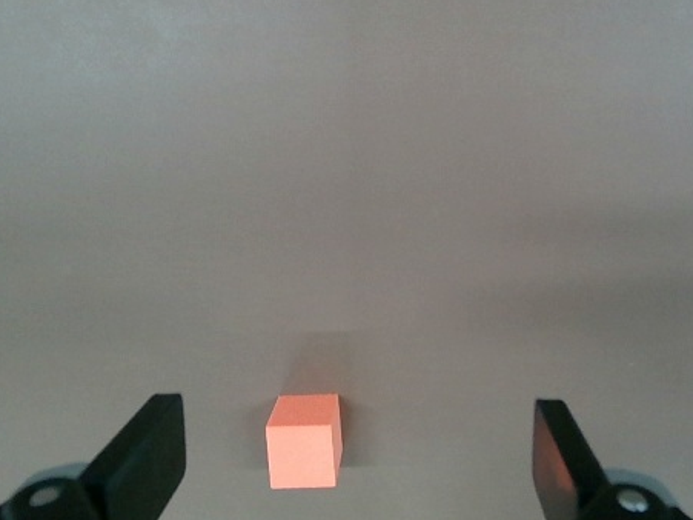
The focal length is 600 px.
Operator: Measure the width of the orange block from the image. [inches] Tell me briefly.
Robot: 2.6 inches or so.
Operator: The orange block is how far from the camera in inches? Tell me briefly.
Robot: 21.5 inches from the camera.
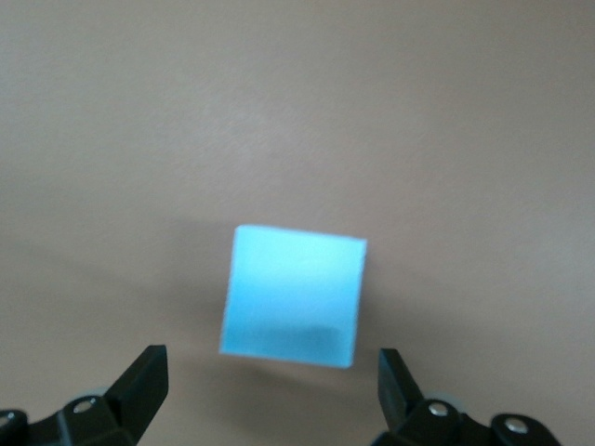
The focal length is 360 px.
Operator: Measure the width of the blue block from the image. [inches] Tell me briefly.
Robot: 2.3 inches or so.
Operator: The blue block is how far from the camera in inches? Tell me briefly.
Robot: 6.4 inches from the camera.
